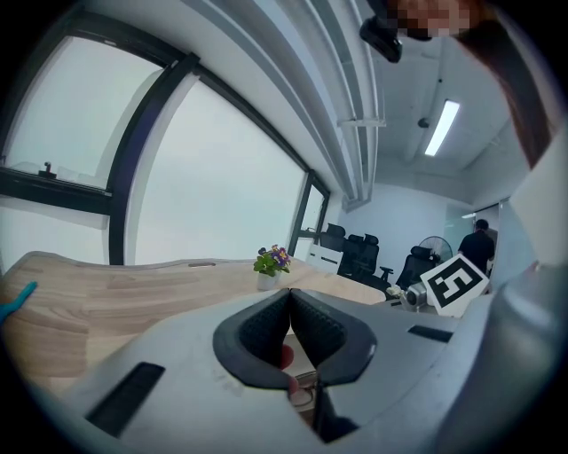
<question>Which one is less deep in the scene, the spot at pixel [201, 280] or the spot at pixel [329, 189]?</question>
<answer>spot at pixel [201, 280]</answer>
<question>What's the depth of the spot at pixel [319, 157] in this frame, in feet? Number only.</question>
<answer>4.4</answer>
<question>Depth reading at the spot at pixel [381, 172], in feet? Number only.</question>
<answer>9.4</answer>
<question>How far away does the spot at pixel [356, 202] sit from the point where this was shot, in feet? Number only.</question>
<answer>10.3</answer>
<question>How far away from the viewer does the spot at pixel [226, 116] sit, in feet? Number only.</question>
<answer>2.4</answer>
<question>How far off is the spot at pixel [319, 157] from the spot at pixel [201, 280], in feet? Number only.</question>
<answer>4.9</answer>
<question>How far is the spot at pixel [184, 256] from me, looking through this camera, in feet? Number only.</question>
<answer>2.5</answer>
